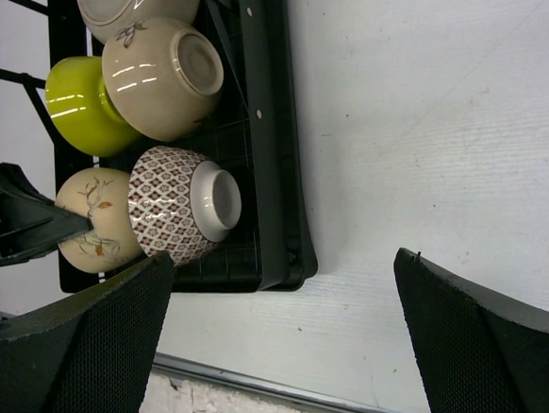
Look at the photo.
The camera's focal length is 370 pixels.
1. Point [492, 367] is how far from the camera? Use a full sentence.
From the lens, point [492, 367] is about 3.1 inches away.
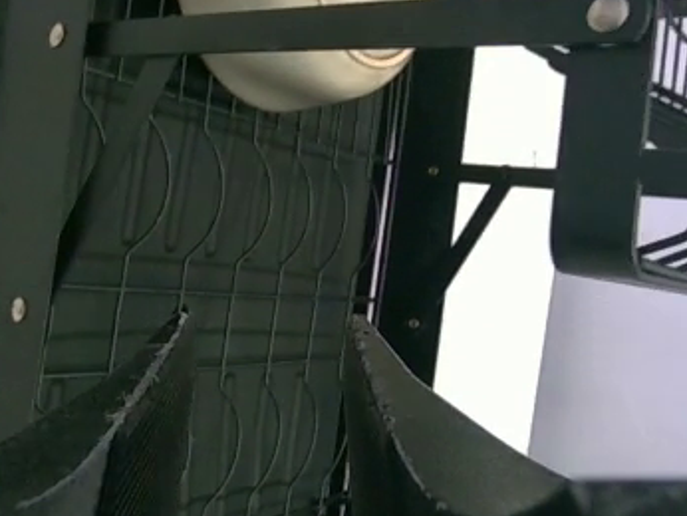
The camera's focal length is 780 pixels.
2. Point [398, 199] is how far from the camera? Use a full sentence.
From the lens, point [398, 199] is about 19.4 inches away.
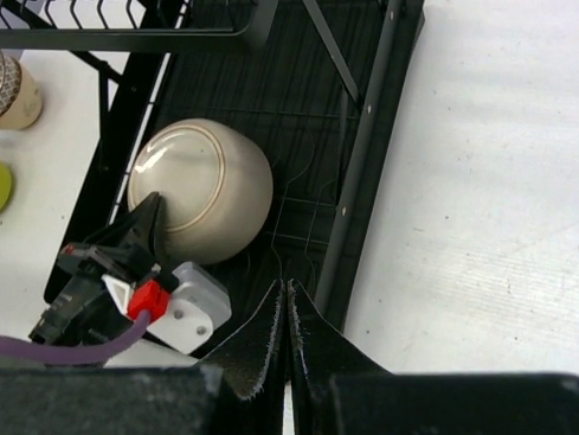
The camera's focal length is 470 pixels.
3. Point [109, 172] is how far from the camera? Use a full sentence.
From the lens, point [109, 172] is about 20.3 inches away.
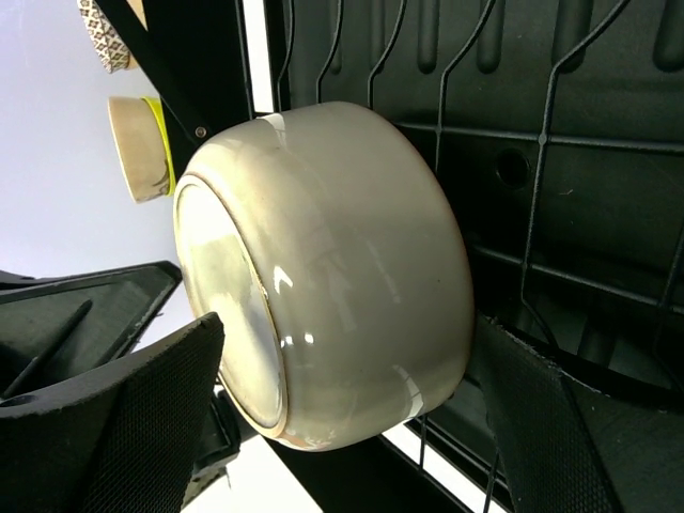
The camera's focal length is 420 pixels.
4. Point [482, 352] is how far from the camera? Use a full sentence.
From the lens, point [482, 352] is about 5.6 inches away.
